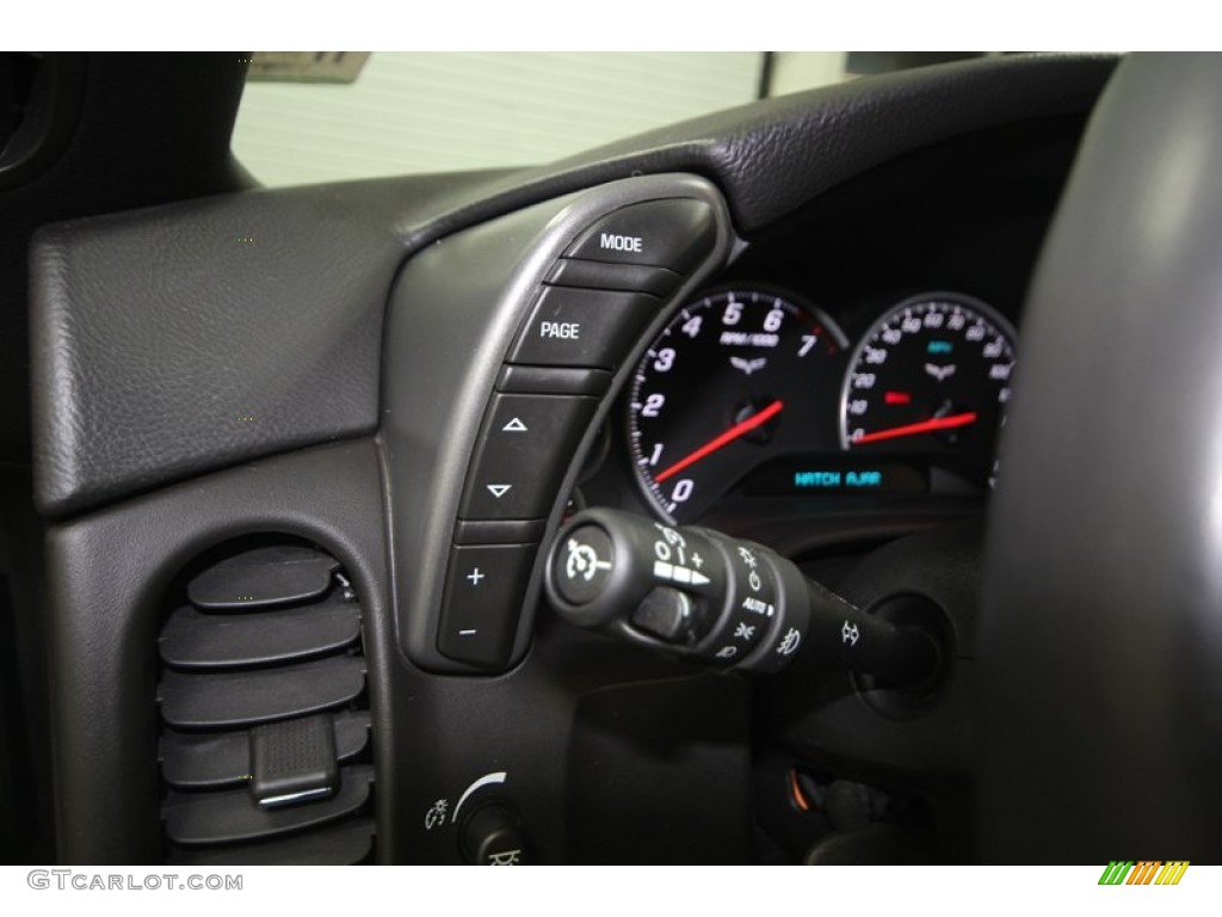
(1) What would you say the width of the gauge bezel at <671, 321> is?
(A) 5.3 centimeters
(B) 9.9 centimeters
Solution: B
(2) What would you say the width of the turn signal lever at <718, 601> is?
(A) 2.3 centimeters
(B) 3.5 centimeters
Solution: B
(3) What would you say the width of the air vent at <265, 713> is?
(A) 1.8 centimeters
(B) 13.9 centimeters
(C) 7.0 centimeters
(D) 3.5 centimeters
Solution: C
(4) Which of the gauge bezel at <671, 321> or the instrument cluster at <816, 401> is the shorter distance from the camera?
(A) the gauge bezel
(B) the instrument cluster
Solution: A
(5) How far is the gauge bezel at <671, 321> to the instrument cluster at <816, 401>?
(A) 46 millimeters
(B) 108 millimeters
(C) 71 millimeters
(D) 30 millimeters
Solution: B
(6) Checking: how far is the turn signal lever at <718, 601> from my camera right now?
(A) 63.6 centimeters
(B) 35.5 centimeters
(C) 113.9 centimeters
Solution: B
